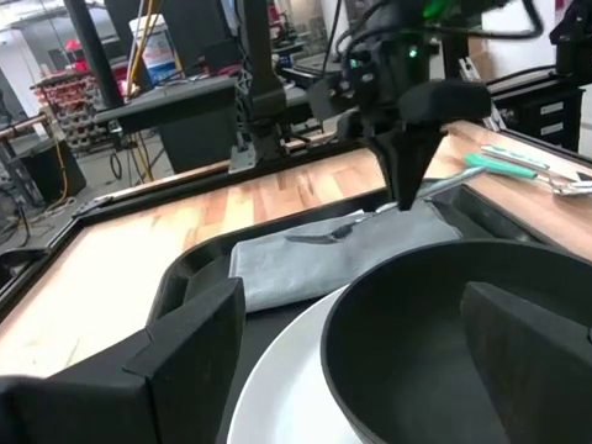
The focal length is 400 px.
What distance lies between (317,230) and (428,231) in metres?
0.126

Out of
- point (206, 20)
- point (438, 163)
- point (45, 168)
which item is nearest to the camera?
point (438, 163)

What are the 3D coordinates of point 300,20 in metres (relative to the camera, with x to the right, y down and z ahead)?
(0.047, -1.959, 3.881)

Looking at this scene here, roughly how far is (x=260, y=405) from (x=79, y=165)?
177.47 inches

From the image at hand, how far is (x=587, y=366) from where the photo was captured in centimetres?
5.9

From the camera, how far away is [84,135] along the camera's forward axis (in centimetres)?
395.5

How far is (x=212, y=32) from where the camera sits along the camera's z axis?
123.9cm

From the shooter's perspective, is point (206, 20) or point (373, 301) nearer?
point (373, 301)

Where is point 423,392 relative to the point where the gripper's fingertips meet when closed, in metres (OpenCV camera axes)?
(0.062, 0.084, 0.128)

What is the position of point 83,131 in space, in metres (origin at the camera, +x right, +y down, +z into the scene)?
(-2.063, -0.881, 3.980)

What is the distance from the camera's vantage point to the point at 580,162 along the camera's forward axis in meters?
0.478

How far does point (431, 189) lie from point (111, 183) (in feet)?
11.942

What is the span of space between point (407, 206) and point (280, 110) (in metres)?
0.385

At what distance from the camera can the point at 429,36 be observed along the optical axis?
326 millimetres

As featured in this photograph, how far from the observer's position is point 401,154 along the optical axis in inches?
13.63

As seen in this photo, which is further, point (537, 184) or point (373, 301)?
point (537, 184)

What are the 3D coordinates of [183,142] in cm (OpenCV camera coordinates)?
(-71.9, -51.0, 260.3)

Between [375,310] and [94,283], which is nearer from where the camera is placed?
[375,310]

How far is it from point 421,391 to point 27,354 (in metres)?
0.399

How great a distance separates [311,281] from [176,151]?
8.132ft

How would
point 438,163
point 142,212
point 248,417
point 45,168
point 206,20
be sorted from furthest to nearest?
1. point 45,168
2. point 206,20
3. point 142,212
4. point 438,163
5. point 248,417

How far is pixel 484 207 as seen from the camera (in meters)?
0.414

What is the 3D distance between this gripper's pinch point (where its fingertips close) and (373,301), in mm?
133

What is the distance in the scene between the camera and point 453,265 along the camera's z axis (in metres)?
0.243

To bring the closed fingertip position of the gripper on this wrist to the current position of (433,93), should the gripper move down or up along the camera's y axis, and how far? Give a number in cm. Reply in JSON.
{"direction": "up", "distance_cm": 10.8}

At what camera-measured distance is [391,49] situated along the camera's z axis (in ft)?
1.060

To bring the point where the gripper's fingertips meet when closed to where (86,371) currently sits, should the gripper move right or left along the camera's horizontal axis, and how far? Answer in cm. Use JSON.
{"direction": "left", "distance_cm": 4.7}
